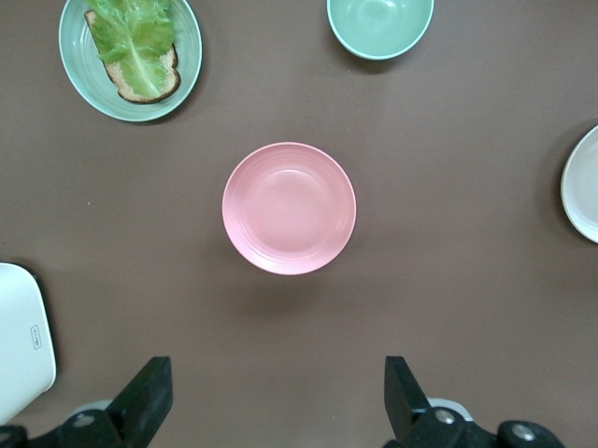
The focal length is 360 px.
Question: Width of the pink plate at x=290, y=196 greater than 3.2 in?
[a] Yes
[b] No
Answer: a

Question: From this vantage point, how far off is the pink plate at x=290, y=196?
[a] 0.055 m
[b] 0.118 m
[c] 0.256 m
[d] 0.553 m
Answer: d

